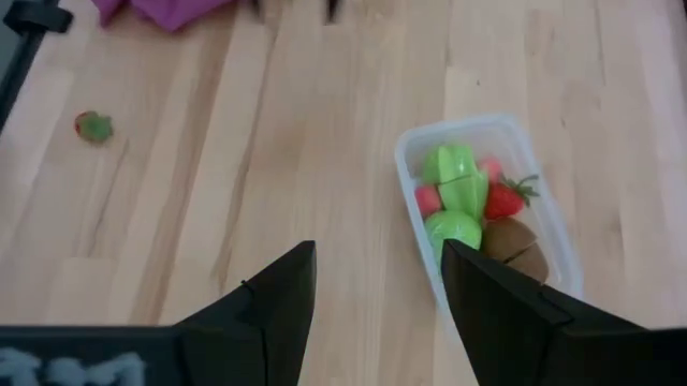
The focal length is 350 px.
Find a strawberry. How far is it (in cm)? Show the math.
Position in the image: (92, 128)
Edge pixels: (93, 110), (93, 144)
Span in pixels = 144 - 110 = 34 px
Physical span ~ 3.0 cm
Depth = focal length * physical span / span in pixels = 350 * 3.0 / 34 = 30.9 cm
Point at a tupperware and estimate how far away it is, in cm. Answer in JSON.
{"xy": [488, 204], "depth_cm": 30.8}
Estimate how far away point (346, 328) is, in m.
0.299
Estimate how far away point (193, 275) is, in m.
0.301
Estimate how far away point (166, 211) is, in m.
0.313
